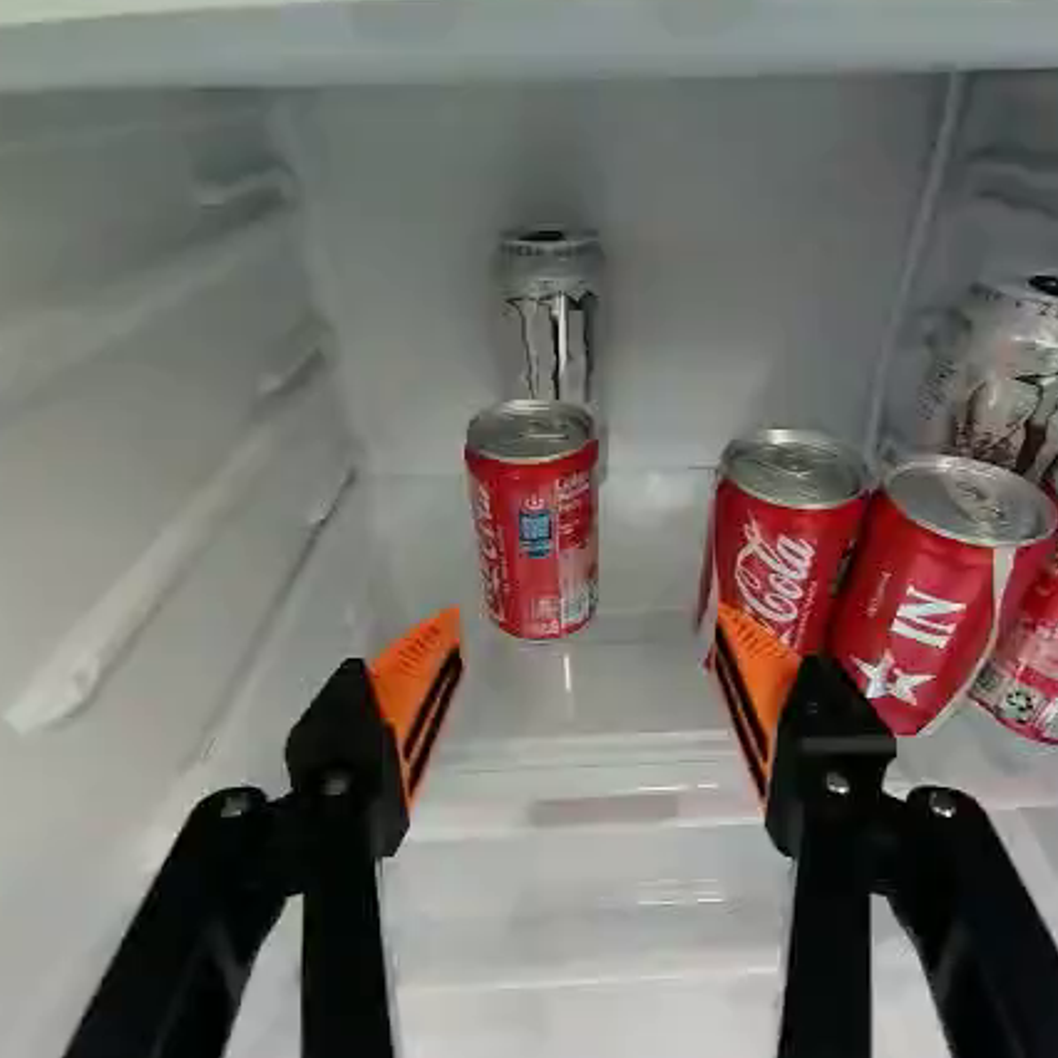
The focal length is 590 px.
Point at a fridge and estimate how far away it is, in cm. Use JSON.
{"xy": [137, 224], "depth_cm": 21.3}
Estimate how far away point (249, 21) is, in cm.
9.5
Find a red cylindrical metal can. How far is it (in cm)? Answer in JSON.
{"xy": [527, 448], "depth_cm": 23.9}
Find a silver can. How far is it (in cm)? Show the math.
Pixel: (550, 264)
Edge pixels: (501, 310), (595, 317)
Size in pixels = √((595 − 501)² + (317 − 310)²) = 94 px
Physical size ≈ 5.0 cm
Distance from the camera = focal length × physical size / size in pixels = 590 × 5.0 / 94 = 31.4 cm
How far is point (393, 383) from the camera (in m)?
0.40
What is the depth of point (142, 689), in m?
0.21
